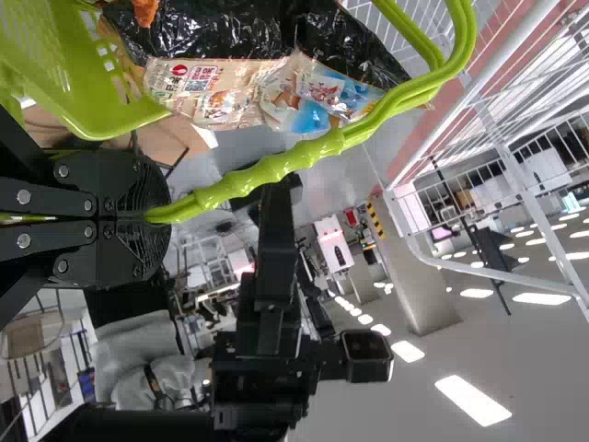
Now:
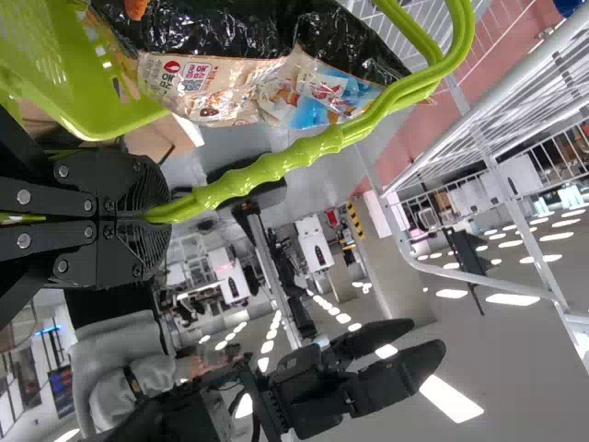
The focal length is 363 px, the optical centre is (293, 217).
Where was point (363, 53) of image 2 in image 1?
moved
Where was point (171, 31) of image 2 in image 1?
moved
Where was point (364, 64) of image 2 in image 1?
moved
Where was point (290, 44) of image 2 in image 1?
moved
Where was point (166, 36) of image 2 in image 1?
moved
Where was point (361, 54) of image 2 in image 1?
moved
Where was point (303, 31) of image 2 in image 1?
moved
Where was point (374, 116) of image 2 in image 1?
moved
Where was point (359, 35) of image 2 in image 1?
moved
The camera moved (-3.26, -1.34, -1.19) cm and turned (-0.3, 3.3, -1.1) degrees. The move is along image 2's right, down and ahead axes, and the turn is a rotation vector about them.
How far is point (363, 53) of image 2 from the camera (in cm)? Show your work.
In image 1: it moved, so can't triangulate
Depth by eye: about 25.1 cm
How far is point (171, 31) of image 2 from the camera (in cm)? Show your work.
In image 1: it moved, so can't triangulate
Depth by eye: about 21.2 cm
